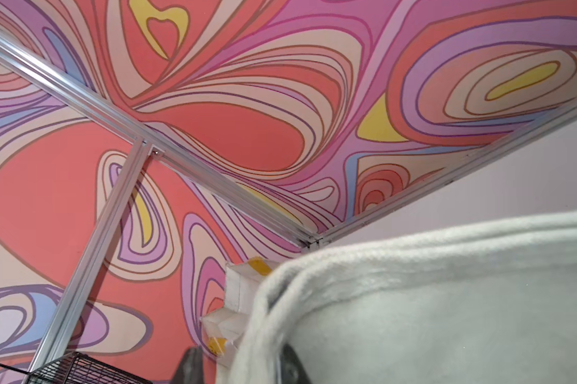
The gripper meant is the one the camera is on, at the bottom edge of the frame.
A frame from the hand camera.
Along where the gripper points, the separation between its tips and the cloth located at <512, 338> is two centimetres.
